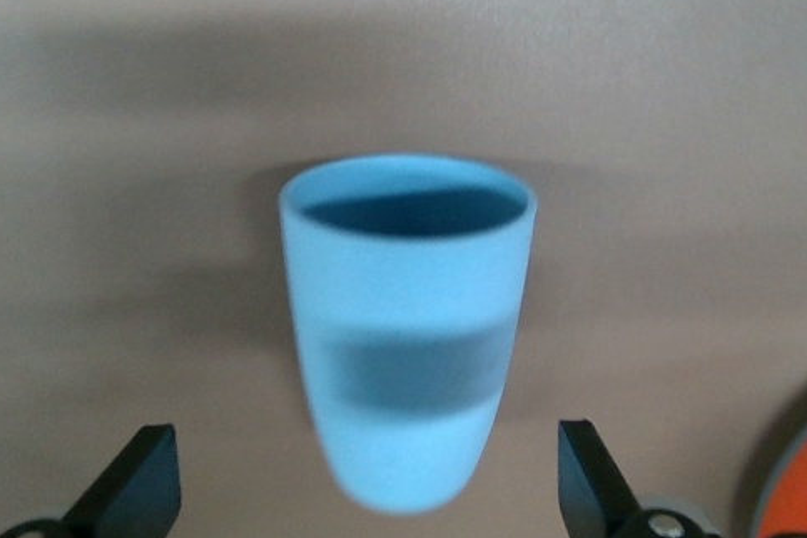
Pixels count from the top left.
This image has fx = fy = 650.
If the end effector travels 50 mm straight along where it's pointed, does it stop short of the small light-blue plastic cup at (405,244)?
No.
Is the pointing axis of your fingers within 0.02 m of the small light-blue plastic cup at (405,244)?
No.
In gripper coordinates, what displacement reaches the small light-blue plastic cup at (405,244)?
9 mm right, 44 mm up, 25 mm forward.
